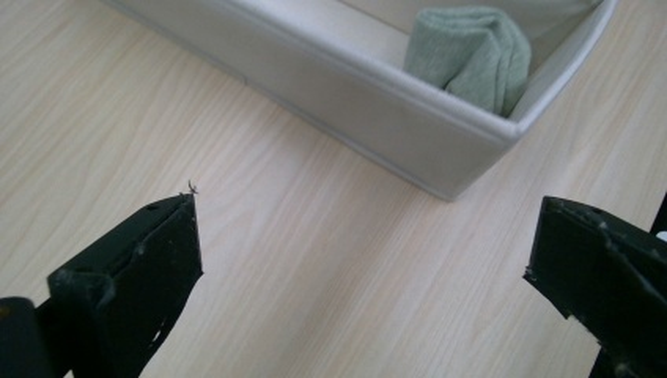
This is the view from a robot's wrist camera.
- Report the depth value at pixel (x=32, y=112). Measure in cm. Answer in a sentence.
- The depth at pixel (x=32, y=112) is 27.9 cm.
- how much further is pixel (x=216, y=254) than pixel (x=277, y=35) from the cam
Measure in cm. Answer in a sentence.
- Relative to the camera, pixel (x=216, y=254) is deeper than pixel (x=277, y=35) by 6.0 cm.
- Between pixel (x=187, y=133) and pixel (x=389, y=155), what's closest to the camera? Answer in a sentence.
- Depth-wise, of pixel (x=187, y=133) and pixel (x=389, y=155), the nearer is pixel (x=389, y=155).
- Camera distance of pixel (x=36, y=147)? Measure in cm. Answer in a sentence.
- Along the camera's viewing axis, pixel (x=36, y=147) is 27.0 cm out.
